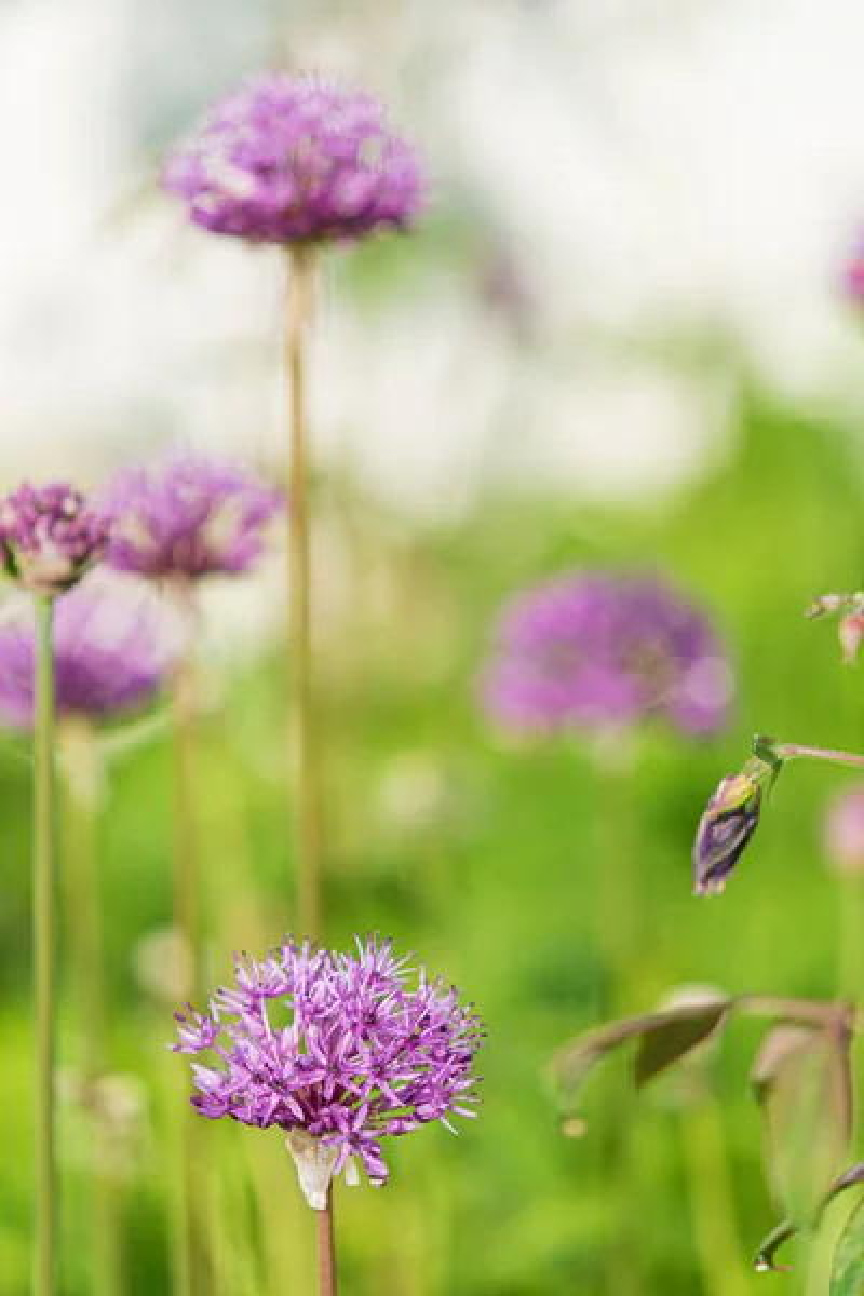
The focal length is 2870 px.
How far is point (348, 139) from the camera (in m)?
0.868
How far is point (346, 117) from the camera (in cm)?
87.7
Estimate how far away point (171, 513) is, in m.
0.914
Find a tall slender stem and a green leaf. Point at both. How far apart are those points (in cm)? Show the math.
Tall slender stem: pixel (301, 603), depth: about 88.6 cm
Green leaf: pixel (804, 1111), depth: about 74.4 cm
Gap across the image: about 19.1 cm
Depth gap = 88.6 - 74.4 = 14.2 cm
Total distance = sqrt(gap across the image^2 + depth gap^2) = sqrt(19.1^2 + 14.2^2) = 23.8 cm
